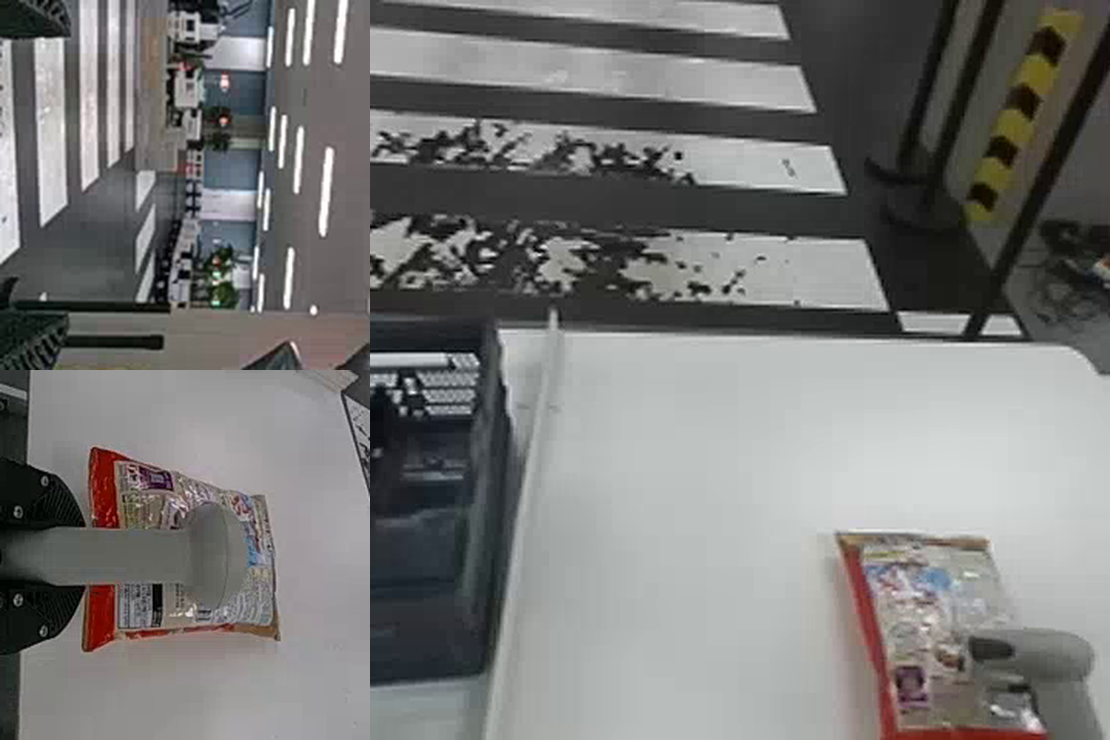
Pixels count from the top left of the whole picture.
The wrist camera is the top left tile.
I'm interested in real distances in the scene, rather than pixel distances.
Find the distance between point (133, 78) and point (242, 198). A rough figure will do. Write numbers in words.
Six hundred eighty-three centimetres.

What's the spatial distance between point (74, 154) and point (298, 322)? A rough figure will do. Write numbers in words.
Two hundred eleven centimetres.

Point (21, 89) closer than 220 centimetres to the lens?
No.

